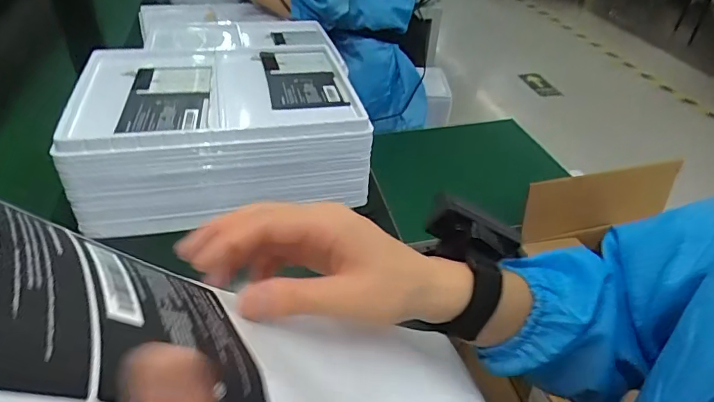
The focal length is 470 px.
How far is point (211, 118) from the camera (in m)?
0.56
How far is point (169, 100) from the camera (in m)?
0.55
